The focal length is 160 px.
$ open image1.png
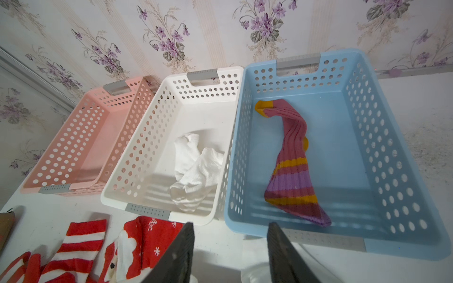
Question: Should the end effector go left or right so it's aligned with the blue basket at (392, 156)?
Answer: Right.

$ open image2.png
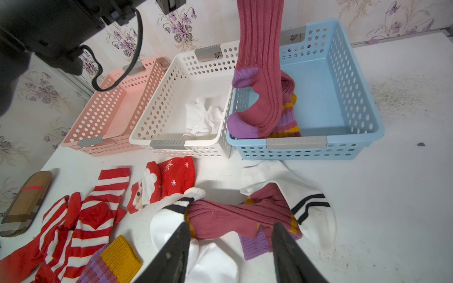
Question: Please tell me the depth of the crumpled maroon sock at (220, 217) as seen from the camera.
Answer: About 24.8 centimetres.

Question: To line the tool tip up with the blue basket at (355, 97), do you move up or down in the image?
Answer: Up.

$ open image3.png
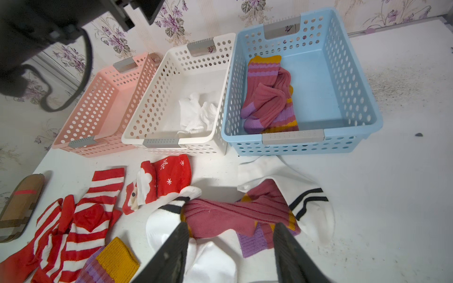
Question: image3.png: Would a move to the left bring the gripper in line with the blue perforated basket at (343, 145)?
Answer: Nope.

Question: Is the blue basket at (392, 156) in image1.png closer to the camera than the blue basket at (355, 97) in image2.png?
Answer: Yep.

